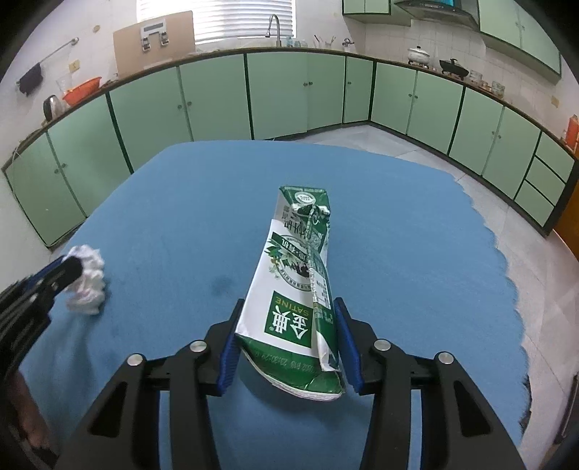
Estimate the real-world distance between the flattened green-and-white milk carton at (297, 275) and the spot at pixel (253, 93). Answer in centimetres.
154.7 cm

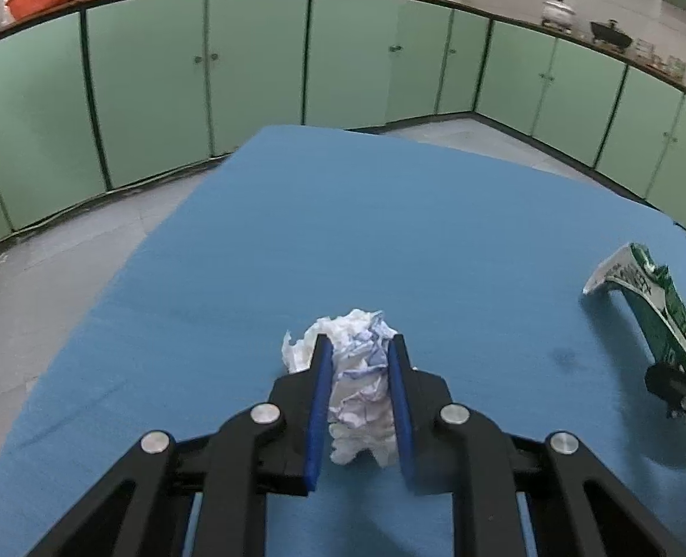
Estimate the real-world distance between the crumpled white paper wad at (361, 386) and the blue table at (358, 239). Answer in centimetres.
15.4 cm

